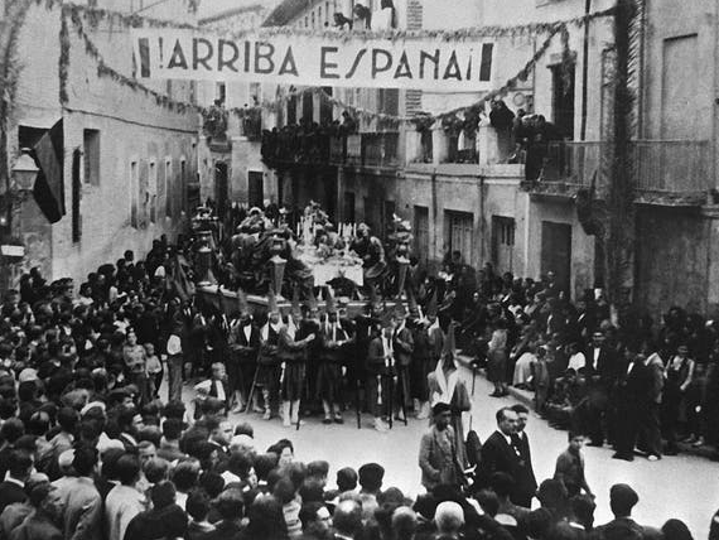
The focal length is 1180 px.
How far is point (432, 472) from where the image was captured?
9569 mm

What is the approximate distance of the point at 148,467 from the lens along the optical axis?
24.7 ft

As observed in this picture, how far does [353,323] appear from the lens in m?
15.0

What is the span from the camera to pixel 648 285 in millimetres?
17736

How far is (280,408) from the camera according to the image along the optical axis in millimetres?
14960

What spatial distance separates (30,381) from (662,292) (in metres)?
10.5

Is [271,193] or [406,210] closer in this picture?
[406,210]

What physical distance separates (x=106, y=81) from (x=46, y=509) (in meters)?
17.4

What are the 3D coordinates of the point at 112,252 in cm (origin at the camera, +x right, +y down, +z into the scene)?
(-506, -35, 2423)

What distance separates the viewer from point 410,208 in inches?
1117

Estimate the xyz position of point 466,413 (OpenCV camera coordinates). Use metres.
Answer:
(1.36, 1.83, 15.08)

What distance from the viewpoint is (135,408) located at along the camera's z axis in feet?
31.6

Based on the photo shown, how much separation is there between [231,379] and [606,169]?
6.94m

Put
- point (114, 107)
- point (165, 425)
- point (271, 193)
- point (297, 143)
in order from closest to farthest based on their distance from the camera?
point (165, 425), point (114, 107), point (297, 143), point (271, 193)

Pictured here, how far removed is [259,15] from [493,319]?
69.3ft

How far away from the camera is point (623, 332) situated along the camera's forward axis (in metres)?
15.0

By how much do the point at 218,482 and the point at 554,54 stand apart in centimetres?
1540

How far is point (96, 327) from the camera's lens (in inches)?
548

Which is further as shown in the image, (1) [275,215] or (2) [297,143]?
(2) [297,143]

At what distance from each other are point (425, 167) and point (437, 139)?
724mm

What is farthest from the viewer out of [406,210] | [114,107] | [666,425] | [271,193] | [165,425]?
[271,193]

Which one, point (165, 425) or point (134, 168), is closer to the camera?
point (165, 425)

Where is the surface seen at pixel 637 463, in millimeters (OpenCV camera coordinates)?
(3007, 2094, 12771)
